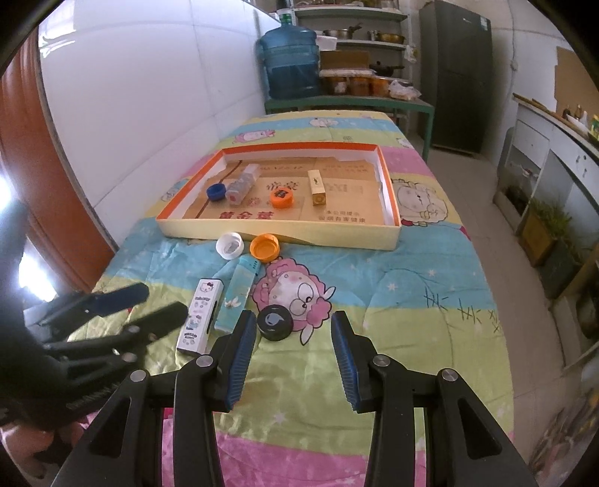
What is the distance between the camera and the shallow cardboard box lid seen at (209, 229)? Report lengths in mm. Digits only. 259
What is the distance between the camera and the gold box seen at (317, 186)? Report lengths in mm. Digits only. 290
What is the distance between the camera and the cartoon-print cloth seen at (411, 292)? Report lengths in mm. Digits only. 195
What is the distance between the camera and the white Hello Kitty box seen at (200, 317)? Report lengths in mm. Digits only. 190
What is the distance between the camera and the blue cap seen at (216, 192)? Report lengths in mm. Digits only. 324
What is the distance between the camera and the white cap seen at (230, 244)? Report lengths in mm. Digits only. 254
